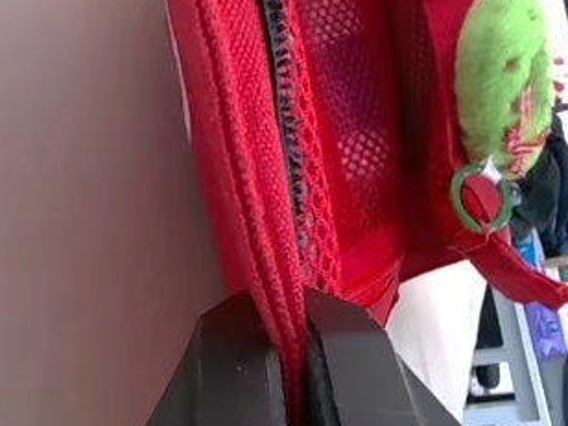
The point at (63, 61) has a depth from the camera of 5.4in.
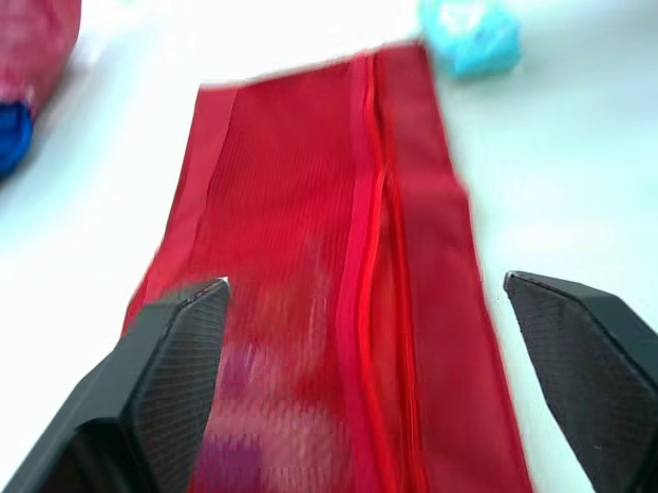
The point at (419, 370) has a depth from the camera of 6.1in.
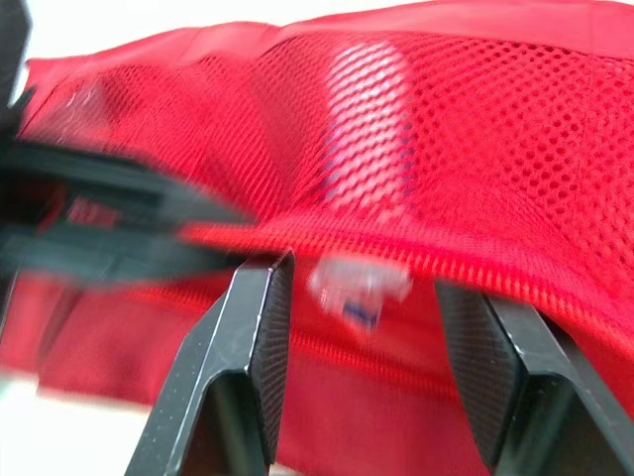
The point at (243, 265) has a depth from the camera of 3.4in.
